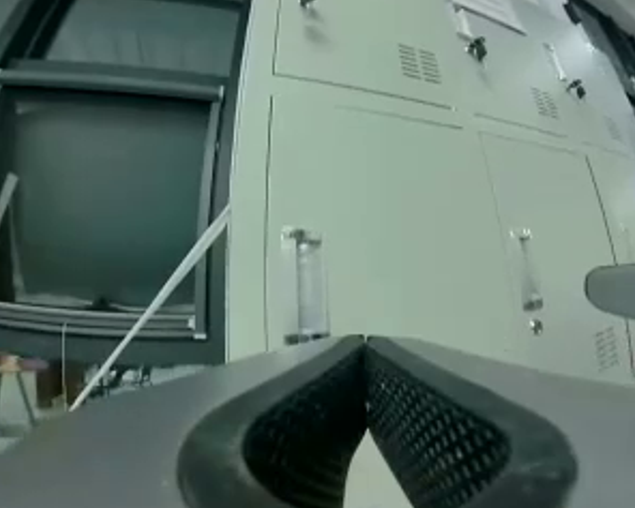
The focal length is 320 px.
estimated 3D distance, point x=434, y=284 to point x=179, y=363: 791 mm
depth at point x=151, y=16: 1166 mm
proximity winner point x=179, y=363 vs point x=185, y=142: point x=179, y=363
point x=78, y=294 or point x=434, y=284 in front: point x=434, y=284
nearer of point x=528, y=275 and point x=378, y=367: point x=378, y=367
